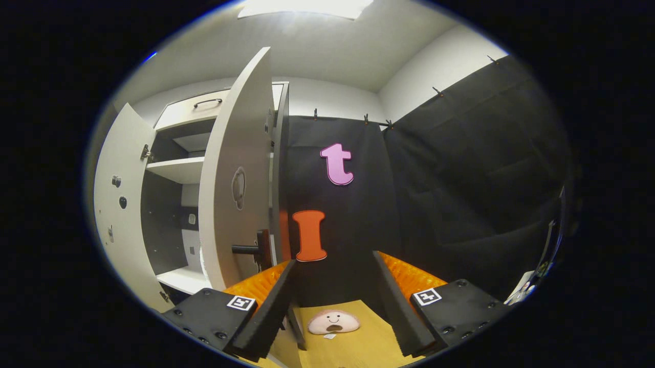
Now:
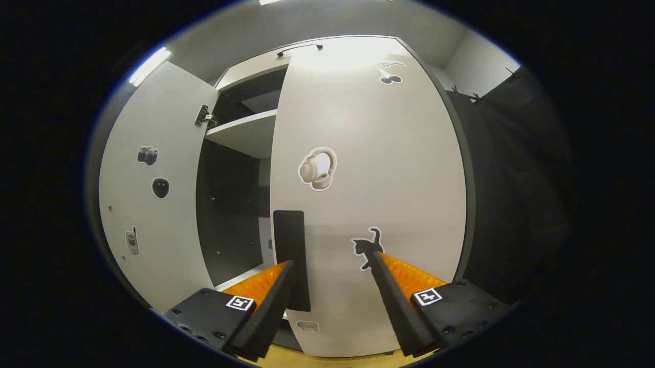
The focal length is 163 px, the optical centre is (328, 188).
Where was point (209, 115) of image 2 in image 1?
[148, 153]
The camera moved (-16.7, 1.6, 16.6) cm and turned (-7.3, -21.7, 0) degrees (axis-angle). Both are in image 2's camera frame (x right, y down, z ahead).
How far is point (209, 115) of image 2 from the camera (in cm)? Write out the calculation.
In image 1: (148, 153)
Lens distortion: too large to triangulate
Depth by eye ≈ 26.2 cm
